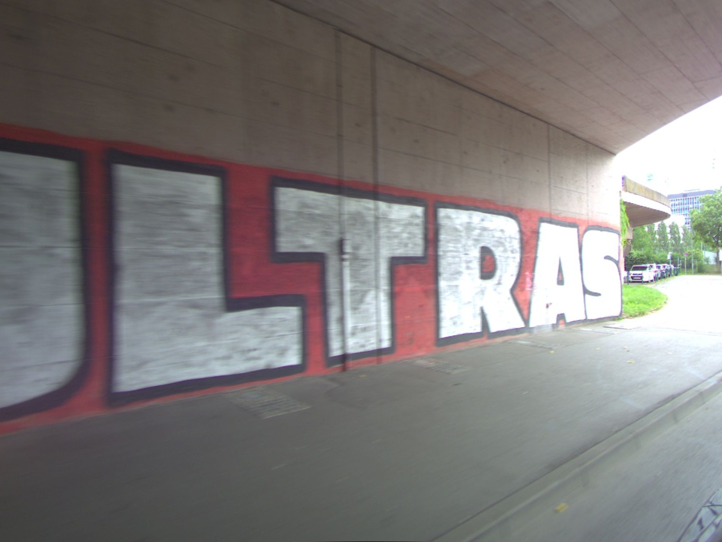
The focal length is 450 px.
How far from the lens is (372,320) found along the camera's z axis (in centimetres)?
645

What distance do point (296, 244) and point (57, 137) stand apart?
8.62 feet

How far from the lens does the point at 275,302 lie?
5444 millimetres

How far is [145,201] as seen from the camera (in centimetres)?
456

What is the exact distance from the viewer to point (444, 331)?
7.43 metres

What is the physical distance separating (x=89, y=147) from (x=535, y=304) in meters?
8.19

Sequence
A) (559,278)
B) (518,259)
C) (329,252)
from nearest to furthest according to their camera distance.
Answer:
1. (329,252)
2. (518,259)
3. (559,278)

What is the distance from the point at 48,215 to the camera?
4067 mm

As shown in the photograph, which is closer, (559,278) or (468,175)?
(468,175)

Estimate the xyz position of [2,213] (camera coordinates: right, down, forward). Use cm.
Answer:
(-304, -46, 387)

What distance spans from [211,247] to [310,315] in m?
1.51

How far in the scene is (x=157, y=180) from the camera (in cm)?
465

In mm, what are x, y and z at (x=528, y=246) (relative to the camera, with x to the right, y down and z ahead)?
(3459, -477, 9131)

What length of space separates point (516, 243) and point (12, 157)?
781cm

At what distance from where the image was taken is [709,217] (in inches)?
2710

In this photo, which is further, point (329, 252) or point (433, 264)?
point (433, 264)

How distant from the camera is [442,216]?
7454 mm

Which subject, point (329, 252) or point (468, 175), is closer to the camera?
point (329, 252)

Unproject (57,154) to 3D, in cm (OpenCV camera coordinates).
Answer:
(-273, -101, 409)

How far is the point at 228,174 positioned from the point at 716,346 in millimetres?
8407

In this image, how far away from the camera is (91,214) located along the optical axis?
4.28 m

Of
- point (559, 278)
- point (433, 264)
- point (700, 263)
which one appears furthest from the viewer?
point (700, 263)

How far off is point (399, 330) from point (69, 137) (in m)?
4.66
